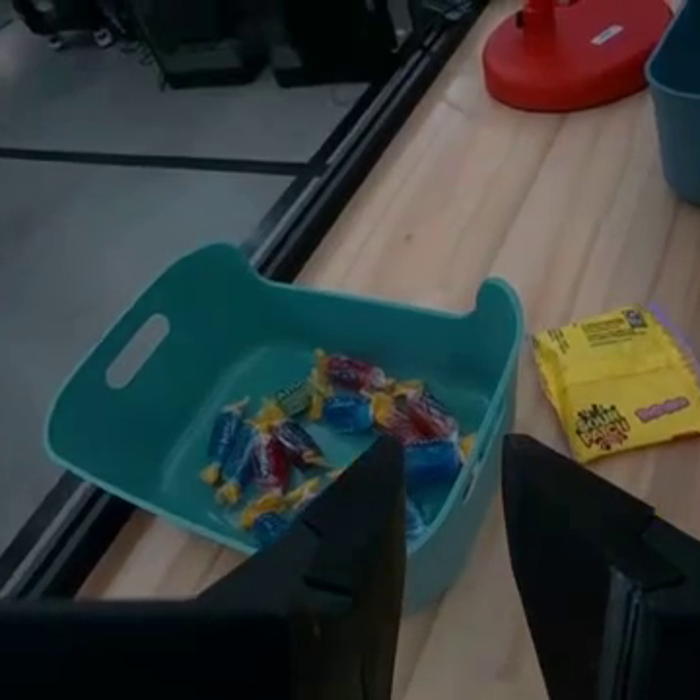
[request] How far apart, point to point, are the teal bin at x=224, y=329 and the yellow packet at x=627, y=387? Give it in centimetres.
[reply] ~22.2 cm
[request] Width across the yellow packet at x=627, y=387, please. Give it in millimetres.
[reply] ~71 mm
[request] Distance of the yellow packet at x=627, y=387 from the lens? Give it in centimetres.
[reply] ~29.7 cm
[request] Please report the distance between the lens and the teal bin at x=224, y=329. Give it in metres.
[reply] ~0.368 m
